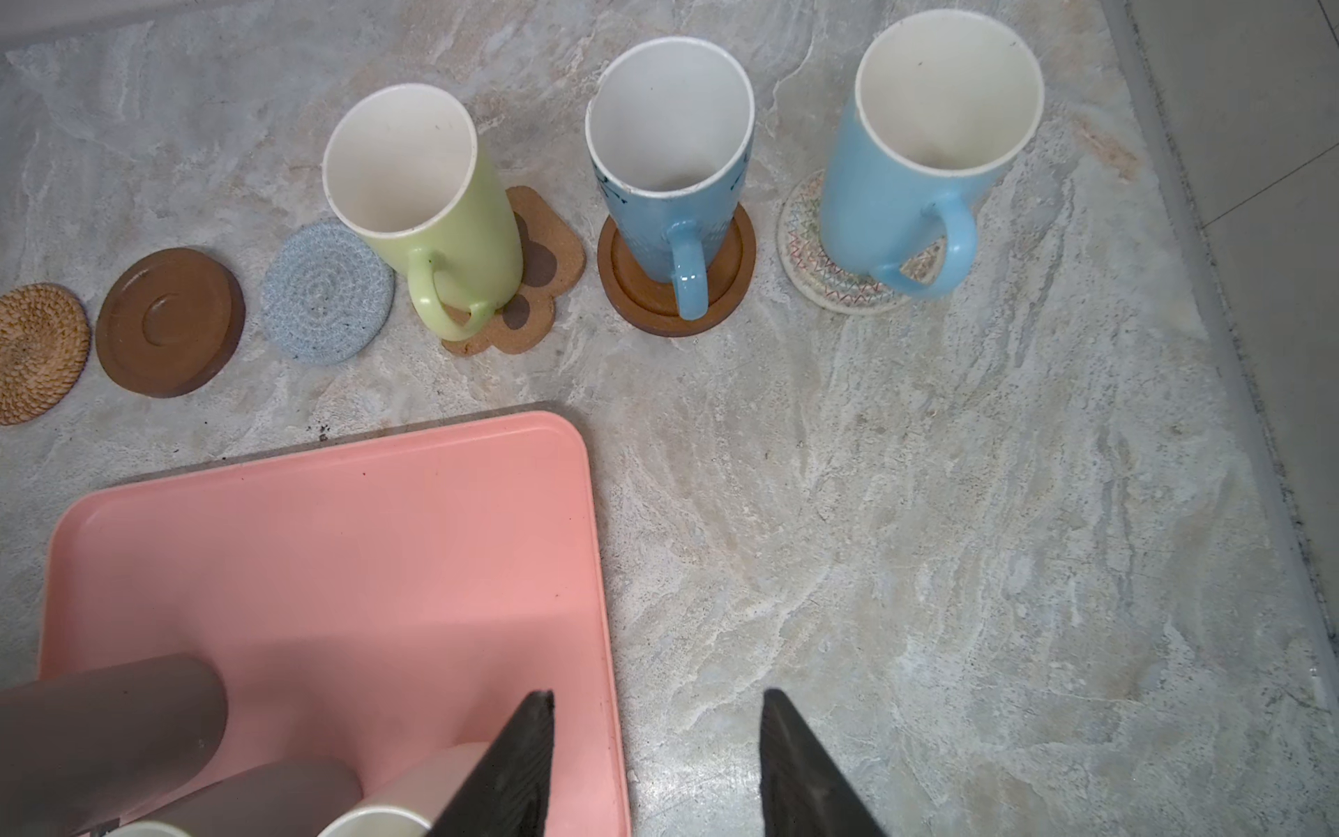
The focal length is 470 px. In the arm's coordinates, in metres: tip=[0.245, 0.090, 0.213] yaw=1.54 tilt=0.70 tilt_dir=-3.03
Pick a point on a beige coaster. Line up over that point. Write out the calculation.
Beige coaster: at (518, 326)
Spot straight below the gripper: (679, 613)
Error right in the image ≈ -0.108 m
Error up in the image ≈ 0.181 m
Image right, in the arm's axes = (cos(yaw), sin(yaw)) = (cos(1.54), sin(1.54)) = (0.031, 1.000)
Image up, in the arm's axes = (-sin(yaw), cos(yaw)) = (-1.000, 0.031)
Move = error right × image right + error up × image up = -0.108 × (0.031, 1.000) + 0.181 × (-1.000, 0.031) = (-0.184, -0.102) m
New position = tip + move = (0.245, 0.090) + (-0.184, -0.102) = (0.061, -0.012) m
Distance to move = √((-0.184)² + (-0.102)²) = 0.210 m
Lined up to begin with (within 0.02 m)? 0.210 ≥ 0.02, so no
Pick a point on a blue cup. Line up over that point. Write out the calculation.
Blue cup: at (941, 117)
Spot straight below the gripper: (679, 613)
Error right in the image ≈ 0.152 m
Error up in the image ≈ 0.251 m
Image right, in the arm's axes = (cos(yaw), sin(yaw)) = (cos(1.54), sin(1.54)) = (0.031, 1.000)
Image up, in the arm's axes = (-sin(yaw), cos(yaw)) = (-1.000, 0.031)
Move = error right × image right + error up × image up = 0.152 × (0.031, 1.000) + 0.251 × (-1.000, 0.031) = (-0.246, 0.160) m
New position = tip + move = (0.245, 0.090) + (-0.246, 0.160) = (-0.001, 0.250) m
Distance to move = √((-0.246)² + 0.160²) = 0.293 m
Lined up to begin with (within 0.02 m)? 0.293 ≥ 0.02, so no
